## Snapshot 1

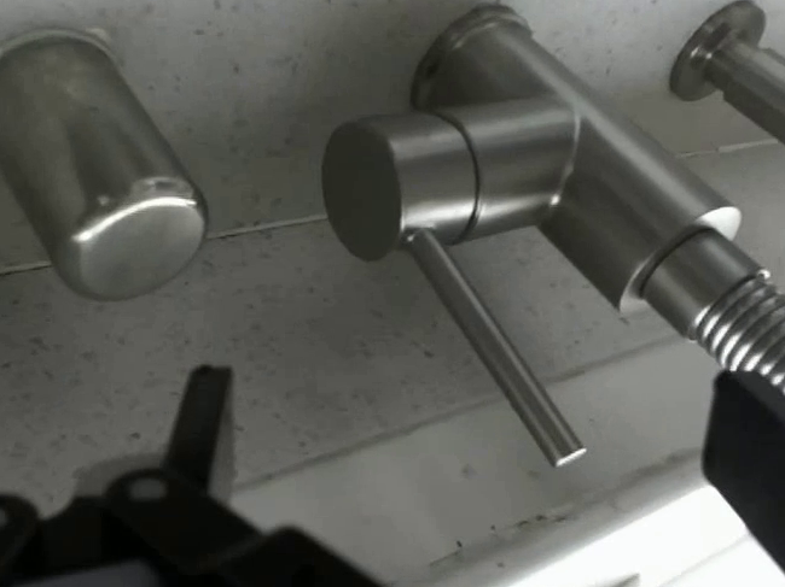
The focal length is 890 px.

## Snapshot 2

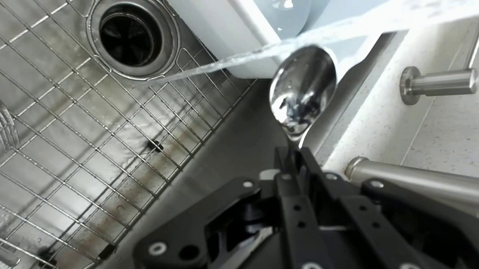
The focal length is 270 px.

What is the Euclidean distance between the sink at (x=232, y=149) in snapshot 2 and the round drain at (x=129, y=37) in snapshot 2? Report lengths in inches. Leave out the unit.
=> 8.8
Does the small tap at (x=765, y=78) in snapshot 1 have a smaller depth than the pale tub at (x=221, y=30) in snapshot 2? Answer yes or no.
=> No
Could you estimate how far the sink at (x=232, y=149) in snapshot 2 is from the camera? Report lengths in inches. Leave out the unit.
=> 16.3
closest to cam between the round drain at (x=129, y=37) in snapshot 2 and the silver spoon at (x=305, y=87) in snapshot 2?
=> silver spoon
